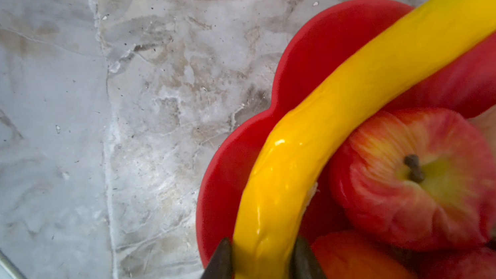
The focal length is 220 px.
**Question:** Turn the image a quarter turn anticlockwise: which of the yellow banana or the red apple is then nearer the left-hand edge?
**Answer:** The yellow banana.

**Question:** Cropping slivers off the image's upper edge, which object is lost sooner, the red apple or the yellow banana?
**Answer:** The yellow banana.

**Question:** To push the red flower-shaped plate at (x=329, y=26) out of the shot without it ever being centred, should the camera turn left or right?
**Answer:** Left.

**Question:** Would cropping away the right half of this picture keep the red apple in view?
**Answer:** No.

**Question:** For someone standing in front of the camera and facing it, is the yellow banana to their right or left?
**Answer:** Left.

